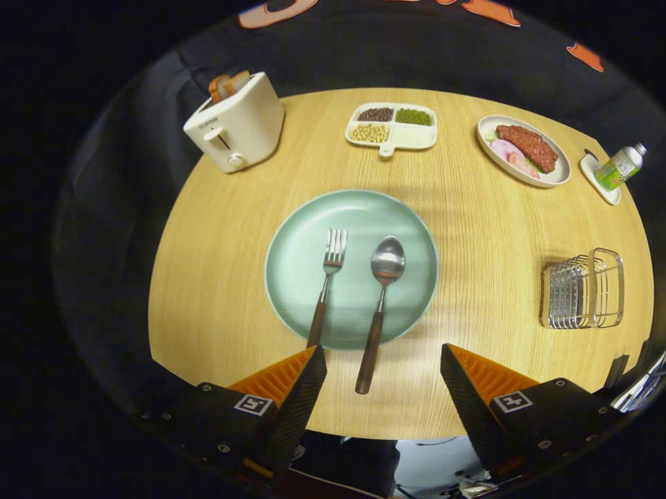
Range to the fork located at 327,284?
10 in
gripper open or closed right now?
The gripper is open, with its jaws spread apart.
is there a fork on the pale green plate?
Yes, a fork is resting on the pale green plate.
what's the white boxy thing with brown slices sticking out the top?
It's a toaster.
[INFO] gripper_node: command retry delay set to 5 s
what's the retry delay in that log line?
The retry delay is 5 s.
